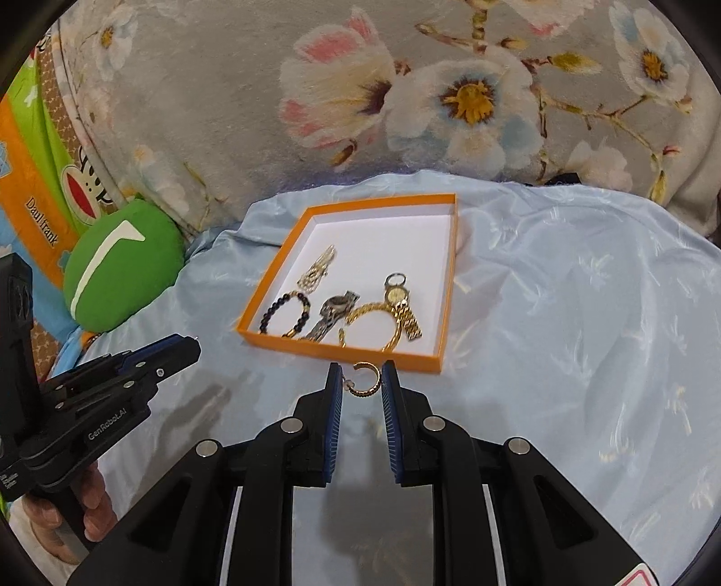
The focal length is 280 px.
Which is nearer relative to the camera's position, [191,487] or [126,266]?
[191,487]

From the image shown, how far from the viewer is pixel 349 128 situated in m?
0.33

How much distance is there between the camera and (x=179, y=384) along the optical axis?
0.868ft

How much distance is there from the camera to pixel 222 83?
0.27 metres

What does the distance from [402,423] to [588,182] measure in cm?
45.1

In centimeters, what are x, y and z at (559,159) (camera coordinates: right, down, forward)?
(28.7, -20.9, 29.0)

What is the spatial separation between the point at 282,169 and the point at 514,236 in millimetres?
360

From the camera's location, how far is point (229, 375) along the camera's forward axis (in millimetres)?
262

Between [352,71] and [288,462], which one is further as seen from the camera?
[352,71]

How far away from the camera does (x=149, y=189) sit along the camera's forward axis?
17.52 inches

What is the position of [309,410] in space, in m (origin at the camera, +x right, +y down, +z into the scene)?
(-0.018, 0.036, 0.087)

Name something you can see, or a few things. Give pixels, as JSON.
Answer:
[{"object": "matching gold hoop earring", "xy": [364, 382]}]

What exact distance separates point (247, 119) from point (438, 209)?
0.31 m

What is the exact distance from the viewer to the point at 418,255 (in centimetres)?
29.3

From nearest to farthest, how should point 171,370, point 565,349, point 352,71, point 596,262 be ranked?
1. point 171,370
2. point 565,349
3. point 596,262
4. point 352,71

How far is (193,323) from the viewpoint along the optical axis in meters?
0.34

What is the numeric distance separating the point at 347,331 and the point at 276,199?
261 millimetres

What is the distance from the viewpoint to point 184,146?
1.191ft
